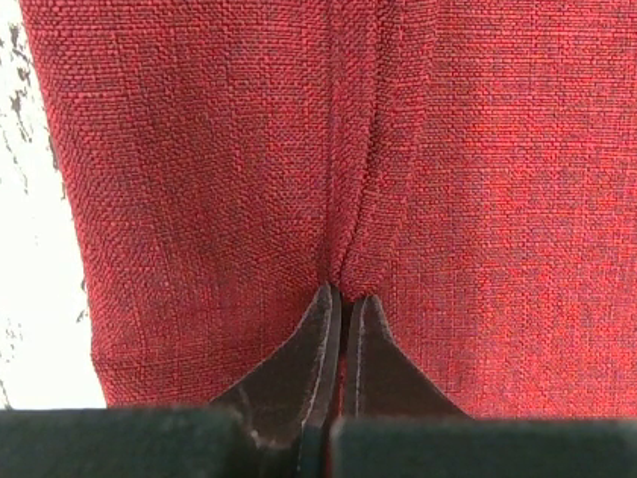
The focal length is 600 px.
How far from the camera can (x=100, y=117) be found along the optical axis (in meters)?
0.122

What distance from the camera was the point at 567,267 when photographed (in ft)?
0.490

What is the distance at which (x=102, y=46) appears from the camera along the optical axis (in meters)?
0.117

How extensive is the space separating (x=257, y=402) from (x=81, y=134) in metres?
0.072

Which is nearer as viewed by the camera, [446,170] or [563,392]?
[446,170]

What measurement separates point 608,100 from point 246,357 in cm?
10.8

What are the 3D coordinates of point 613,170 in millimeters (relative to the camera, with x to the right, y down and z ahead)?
(74, -17, 141)

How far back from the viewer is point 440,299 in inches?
5.93

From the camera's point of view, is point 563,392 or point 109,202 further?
point 563,392

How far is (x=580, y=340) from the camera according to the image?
15.6 cm

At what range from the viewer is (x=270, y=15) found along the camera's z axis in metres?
0.122

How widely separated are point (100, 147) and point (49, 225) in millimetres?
30

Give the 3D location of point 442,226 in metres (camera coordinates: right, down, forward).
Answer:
(0.031, -0.003, 0.144)

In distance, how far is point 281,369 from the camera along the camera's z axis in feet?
0.309

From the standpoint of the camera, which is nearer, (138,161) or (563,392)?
(138,161)

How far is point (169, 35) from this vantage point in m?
0.119

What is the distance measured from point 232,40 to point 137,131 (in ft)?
0.088

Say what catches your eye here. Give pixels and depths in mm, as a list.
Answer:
- cloth (525, 90): 135 mm
